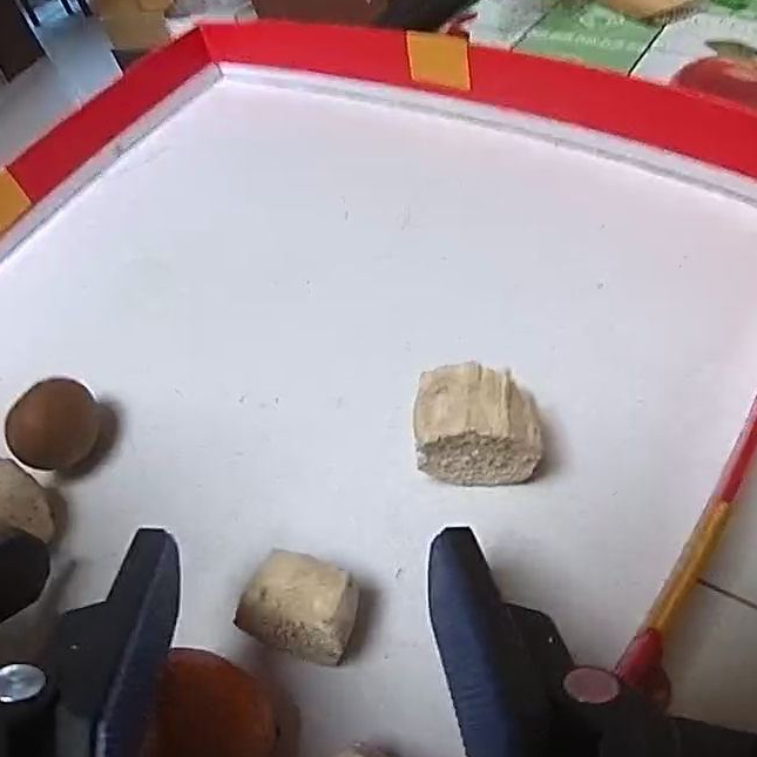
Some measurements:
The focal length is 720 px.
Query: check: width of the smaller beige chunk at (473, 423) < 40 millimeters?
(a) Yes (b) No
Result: a
